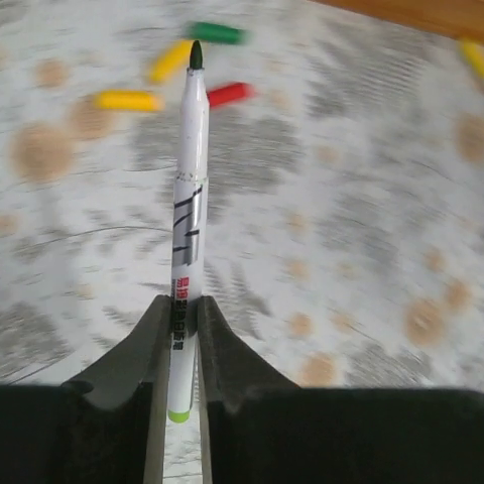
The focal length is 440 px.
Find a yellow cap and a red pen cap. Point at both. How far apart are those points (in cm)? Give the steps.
Yellow cap: pixel (172, 59), depth: about 30.3 cm
Red pen cap: pixel (226, 95), depth: about 31.4 cm
Difference across the image: about 4.4 cm
Depth difference = 31.4 - 30.3 = 1.1 cm
Distance = sqrt(difference across the image^2 + depth difference^2) = sqrt(4.4^2 + 1.1^2) = 4.5 cm
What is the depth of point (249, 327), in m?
0.32
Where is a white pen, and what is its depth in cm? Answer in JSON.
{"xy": [191, 176], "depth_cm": 12.6}
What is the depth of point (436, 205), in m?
0.37
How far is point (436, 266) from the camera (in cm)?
36.6
